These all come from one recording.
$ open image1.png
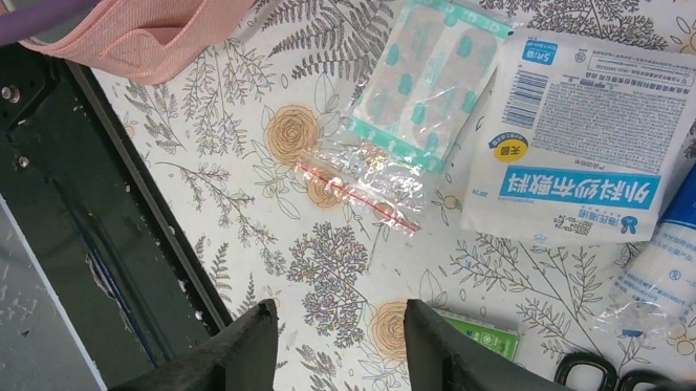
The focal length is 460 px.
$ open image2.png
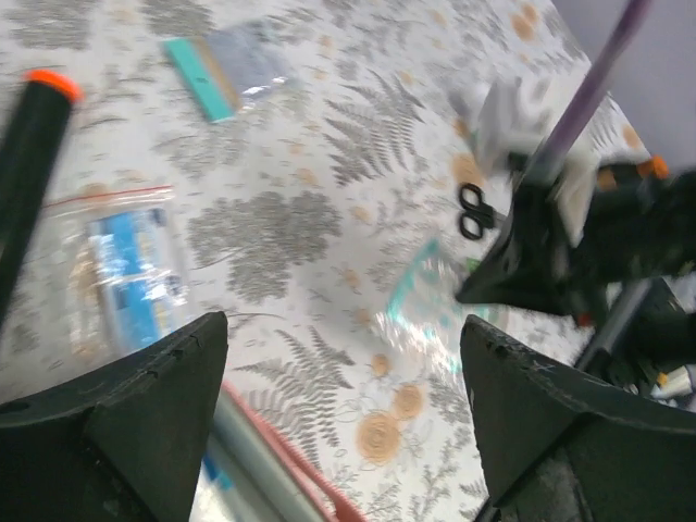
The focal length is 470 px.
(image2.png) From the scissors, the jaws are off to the left as seen in the photo.
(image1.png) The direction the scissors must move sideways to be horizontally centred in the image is left.
